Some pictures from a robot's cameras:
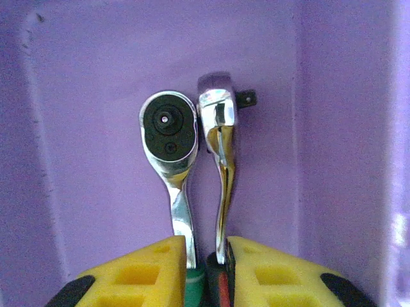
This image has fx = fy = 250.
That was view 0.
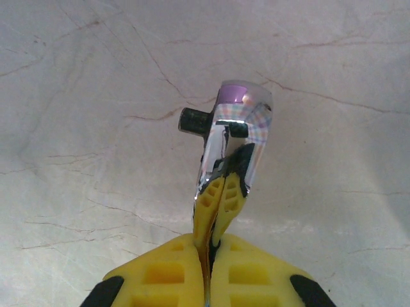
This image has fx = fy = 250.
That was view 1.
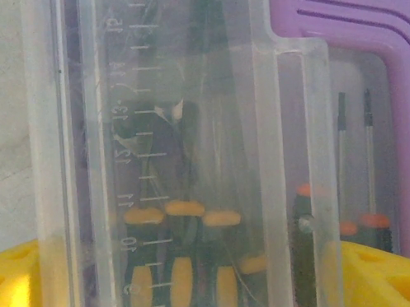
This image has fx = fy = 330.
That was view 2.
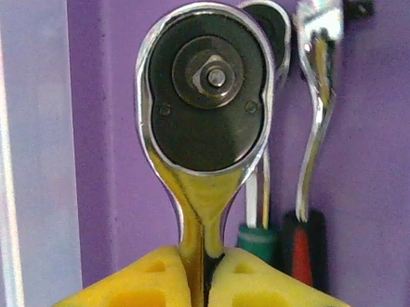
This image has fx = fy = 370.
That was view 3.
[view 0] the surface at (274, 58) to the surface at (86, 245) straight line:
15 cm.
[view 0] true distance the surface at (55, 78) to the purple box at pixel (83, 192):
7 cm.
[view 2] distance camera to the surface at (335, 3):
9 cm.
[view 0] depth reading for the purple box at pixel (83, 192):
15 cm.
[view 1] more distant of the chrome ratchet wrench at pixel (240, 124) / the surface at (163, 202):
The surface at (163, 202).
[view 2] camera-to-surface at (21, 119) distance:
18 cm.
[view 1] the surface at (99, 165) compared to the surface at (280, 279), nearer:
The surface at (280, 279).
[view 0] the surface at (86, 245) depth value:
15 cm.
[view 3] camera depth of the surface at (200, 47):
7 cm.
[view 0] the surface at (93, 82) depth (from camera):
13 cm.
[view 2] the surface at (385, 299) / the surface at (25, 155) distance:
18 cm.
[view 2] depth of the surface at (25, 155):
18 cm.
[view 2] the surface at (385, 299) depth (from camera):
7 cm.
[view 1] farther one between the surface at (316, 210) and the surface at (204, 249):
The surface at (316, 210).
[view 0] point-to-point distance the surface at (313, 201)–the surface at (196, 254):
6 cm.
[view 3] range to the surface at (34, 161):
21 cm.
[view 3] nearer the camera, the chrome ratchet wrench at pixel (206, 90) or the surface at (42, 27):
The chrome ratchet wrench at pixel (206, 90).
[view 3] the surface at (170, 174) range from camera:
7 cm.
